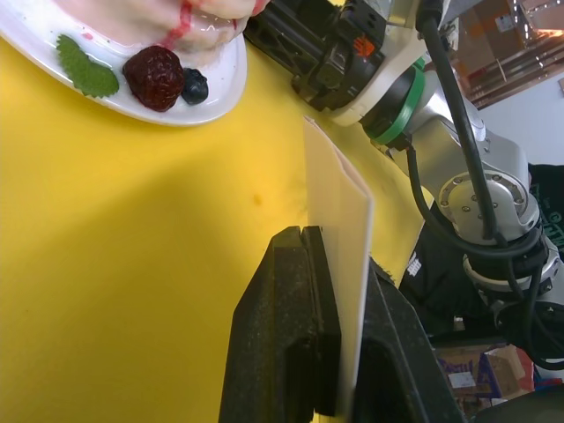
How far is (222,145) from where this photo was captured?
0.159m

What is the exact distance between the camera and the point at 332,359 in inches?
2.36

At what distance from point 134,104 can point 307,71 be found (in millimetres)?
124

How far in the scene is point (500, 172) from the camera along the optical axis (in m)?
0.206

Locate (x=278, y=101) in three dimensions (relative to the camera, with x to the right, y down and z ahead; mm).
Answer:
(0, -63, 205)

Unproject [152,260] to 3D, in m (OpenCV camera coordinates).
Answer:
(-0.041, 0.017, 0.114)

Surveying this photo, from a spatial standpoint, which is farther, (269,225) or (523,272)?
(523,272)

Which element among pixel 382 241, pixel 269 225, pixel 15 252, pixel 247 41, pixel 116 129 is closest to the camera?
pixel 15 252

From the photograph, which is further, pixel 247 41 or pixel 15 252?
pixel 247 41

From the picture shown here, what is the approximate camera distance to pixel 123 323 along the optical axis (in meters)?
0.102

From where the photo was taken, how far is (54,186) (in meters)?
0.101

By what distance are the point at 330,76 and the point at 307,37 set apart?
27 mm

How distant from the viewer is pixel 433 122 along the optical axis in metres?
0.212

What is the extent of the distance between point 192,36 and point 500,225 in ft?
0.666

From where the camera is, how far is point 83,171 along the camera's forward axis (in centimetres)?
10.9

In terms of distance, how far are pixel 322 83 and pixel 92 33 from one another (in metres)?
0.128

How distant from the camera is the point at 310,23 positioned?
7.86 inches

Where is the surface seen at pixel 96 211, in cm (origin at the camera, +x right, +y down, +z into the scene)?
(-5.6, 0.0, 10.7)

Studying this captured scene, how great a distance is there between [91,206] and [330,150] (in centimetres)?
7.7

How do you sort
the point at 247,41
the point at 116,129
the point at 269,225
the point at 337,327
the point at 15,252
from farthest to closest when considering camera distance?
the point at 247,41 → the point at 269,225 → the point at 116,129 → the point at 15,252 → the point at 337,327

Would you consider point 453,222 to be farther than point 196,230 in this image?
Yes

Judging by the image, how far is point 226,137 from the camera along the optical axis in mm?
163

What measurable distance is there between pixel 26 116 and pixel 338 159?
0.094 metres
